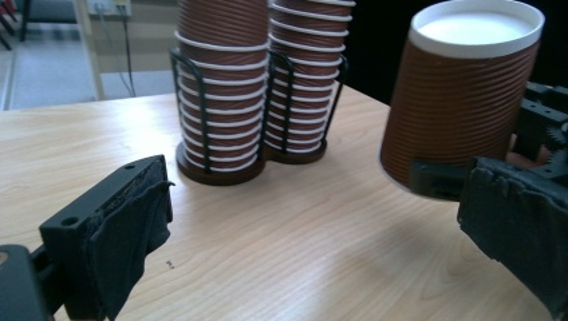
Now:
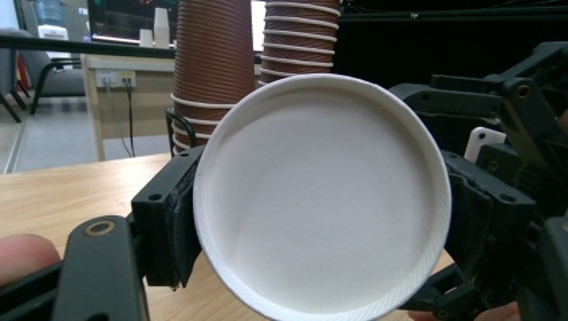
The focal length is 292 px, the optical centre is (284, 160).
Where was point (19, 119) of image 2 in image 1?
[9, 46]
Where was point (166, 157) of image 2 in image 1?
[171, 98]
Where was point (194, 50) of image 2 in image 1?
out of view
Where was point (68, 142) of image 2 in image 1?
[65, 74]
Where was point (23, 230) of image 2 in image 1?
[30, 171]
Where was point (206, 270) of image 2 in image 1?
[215, 219]
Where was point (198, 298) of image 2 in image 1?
[209, 246]
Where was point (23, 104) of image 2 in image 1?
[11, 30]
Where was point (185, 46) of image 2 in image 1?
out of view
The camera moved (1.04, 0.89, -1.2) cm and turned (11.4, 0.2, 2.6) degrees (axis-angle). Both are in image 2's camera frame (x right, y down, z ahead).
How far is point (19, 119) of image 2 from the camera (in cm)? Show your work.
Same point in image 1: (9, 46)
Lens distortion: small
Without the rotation = (9, 46) rotated by (-11.4, -0.2, -2.6) degrees = (18, 120)
Disparity in x = 18 - 19 = -1 px, too small to triangulate
Depth ~ 267.9 cm
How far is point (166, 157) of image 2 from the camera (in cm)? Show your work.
Same point in image 1: (171, 98)
Lens distortion: small
Without the rotation = (171, 98) rotated by (-11.4, -0.2, -2.6) degrees = (171, 162)
Disparity in x = 171 - 166 = 5 px, too small to triangulate
Depth ~ 50.9 cm
